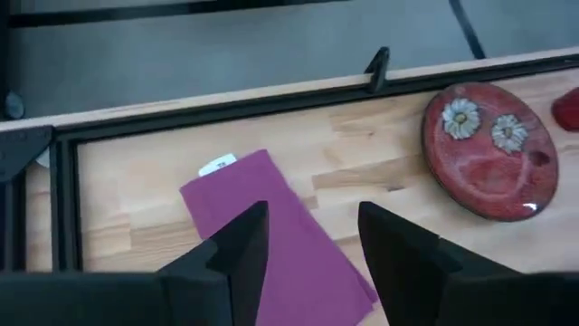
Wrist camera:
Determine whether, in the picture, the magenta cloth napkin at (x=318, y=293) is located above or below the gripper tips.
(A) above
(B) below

B

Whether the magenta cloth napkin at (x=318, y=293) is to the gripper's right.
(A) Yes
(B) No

A

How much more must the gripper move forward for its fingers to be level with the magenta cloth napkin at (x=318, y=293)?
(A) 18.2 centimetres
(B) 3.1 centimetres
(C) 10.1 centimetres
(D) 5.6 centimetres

A

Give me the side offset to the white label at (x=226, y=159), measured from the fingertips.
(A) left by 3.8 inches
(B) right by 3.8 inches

A

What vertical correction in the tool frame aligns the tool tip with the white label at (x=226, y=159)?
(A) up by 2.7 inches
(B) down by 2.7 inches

B

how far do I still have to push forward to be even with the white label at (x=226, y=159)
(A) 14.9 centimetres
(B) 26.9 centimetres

B

